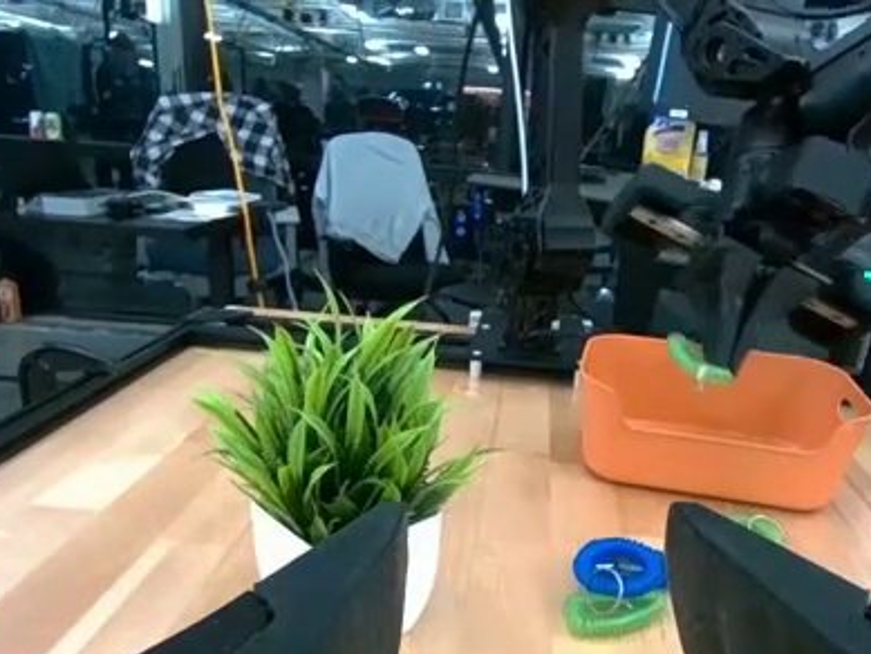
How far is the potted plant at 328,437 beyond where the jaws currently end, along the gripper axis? It's 17.4 cm.
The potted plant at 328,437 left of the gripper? yes
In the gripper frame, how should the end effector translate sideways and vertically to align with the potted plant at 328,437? It's 7.0 cm left and 5.4 cm down.
